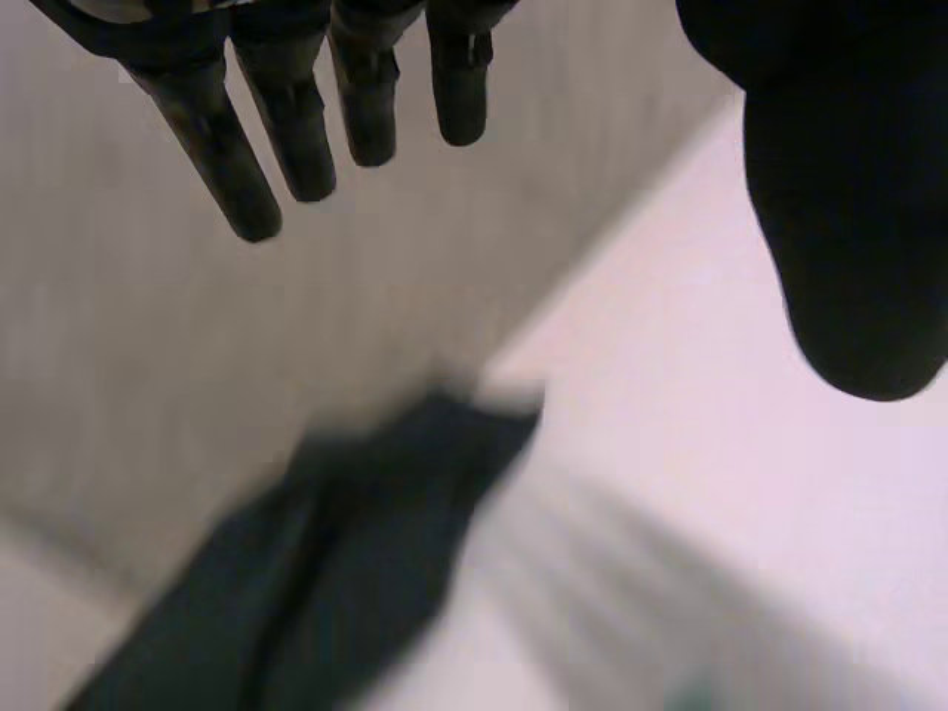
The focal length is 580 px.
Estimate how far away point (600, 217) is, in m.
0.683
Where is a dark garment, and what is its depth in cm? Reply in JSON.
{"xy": [314, 585], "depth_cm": 36.9}
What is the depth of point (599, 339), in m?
0.504
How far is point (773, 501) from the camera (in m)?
0.268
